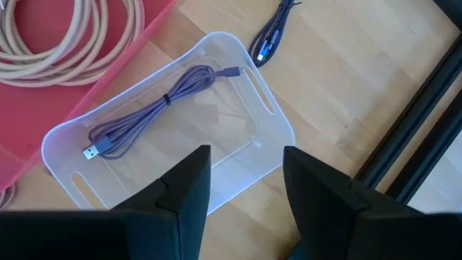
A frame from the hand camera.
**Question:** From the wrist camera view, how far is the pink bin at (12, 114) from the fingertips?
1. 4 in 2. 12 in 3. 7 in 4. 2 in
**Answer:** 2. 12 in

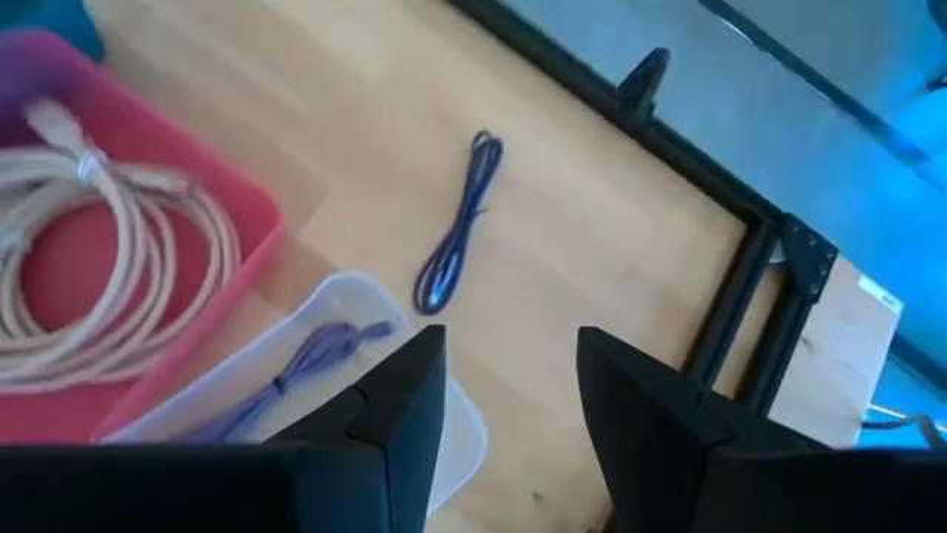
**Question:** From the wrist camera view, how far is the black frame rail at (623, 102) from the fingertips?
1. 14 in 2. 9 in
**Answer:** 1. 14 in

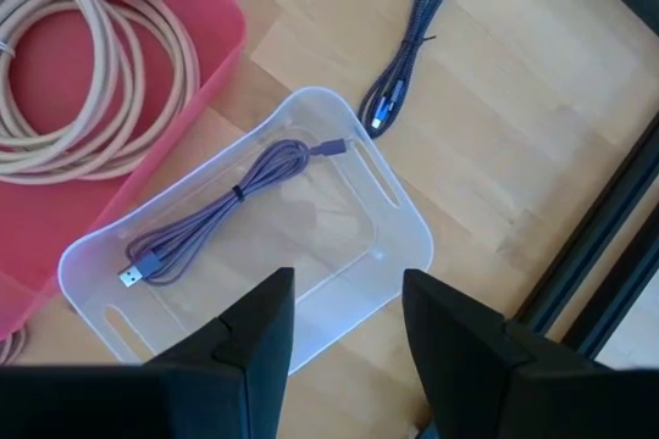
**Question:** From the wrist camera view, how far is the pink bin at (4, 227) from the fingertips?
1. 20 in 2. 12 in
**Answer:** 2. 12 in

